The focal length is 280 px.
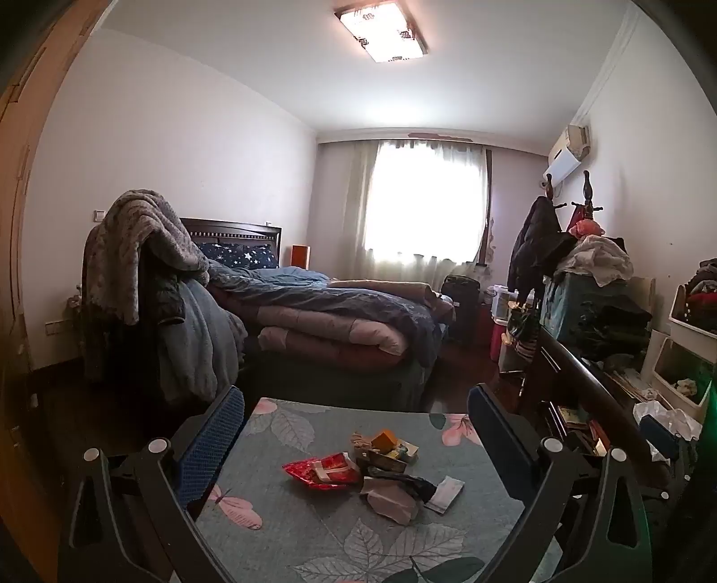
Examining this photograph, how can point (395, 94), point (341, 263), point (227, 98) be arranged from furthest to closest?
point (341, 263)
point (395, 94)
point (227, 98)

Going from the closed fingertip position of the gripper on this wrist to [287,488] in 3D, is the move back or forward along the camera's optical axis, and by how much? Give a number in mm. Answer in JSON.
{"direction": "forward", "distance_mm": 256}

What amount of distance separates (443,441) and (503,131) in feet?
11.180

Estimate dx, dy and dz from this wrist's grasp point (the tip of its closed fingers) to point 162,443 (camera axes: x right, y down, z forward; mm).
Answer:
(-63, 10, -65)

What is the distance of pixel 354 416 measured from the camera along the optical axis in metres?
0.643

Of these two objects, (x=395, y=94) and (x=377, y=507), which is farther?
(x=395, y=94)

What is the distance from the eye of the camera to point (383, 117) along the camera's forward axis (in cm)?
279.4

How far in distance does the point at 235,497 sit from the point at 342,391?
1.940 feet

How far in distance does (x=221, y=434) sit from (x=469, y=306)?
122.02 inches

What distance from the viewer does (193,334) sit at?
70.3 centimetres

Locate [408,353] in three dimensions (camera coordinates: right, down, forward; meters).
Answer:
(0.179, 0.148, 0.878)

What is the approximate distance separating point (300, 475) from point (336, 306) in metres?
0.620

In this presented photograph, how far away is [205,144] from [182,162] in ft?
1.038

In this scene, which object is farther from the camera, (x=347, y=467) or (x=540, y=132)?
(x=540, y=132)

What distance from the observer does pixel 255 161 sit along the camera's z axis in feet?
8.491

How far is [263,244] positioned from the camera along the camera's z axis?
2999mm

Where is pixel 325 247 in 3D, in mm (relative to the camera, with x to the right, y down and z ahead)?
(-398, -842, 3754)

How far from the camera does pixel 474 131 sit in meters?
2.654

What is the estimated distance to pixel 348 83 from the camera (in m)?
2.066

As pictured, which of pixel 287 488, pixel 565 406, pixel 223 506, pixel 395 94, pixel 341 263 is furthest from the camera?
pixel 341 263

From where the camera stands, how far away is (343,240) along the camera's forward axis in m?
3.651

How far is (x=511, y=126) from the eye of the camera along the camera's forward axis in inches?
87.48

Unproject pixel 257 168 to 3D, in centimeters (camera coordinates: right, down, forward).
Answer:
(-107.8, -156.5, 265.7)

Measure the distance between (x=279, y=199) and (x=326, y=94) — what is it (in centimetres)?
142.1

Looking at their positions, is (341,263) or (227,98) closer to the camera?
(227,98)

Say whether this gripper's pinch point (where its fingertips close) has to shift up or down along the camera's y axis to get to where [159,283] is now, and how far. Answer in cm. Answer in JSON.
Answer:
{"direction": "up", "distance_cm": 10.3}

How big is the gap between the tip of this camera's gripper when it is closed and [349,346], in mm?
781
